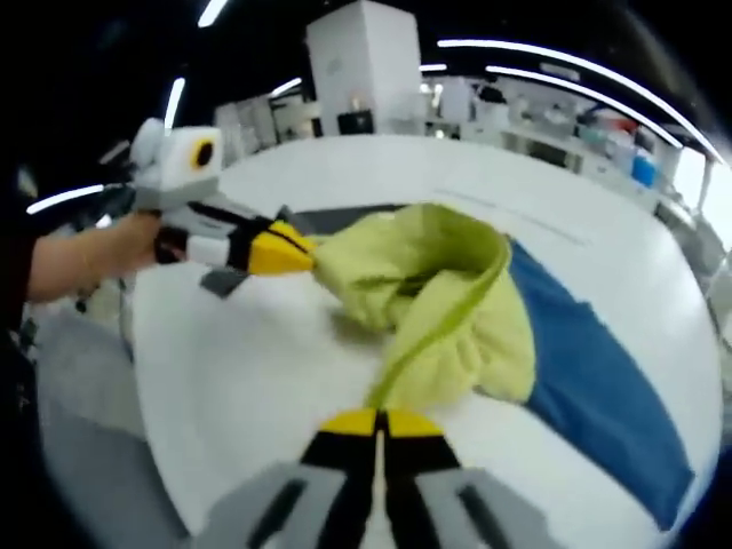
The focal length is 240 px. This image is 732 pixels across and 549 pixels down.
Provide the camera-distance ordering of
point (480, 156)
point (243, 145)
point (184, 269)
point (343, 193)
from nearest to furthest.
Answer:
point (184, 269) → point (343, 193) → point (480, 156) → point (243, 145)

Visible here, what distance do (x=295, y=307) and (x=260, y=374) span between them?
79mm

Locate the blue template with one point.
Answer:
[595, 378]

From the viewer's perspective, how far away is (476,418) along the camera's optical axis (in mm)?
141

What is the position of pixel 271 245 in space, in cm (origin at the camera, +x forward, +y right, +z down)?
(15.6, -7.3, -3.6)

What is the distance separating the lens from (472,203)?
36.6 cm

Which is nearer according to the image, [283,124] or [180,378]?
[180,378]

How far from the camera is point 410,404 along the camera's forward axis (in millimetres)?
150

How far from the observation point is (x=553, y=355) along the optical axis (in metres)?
0.16

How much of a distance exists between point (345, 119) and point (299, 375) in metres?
2.82

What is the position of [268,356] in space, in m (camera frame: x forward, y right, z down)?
(0.195, -0.096, 0.054)

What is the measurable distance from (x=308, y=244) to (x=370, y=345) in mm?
97

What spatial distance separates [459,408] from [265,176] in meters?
0.85

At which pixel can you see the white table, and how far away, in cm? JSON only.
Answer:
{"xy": [275, 355], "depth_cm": 19.5}

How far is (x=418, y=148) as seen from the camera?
0.73m

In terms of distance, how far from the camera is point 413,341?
0.15m

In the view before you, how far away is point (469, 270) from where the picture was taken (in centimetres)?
17.4

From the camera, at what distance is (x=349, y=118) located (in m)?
2.09

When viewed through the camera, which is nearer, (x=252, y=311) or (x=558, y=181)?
(x=252, y=311)
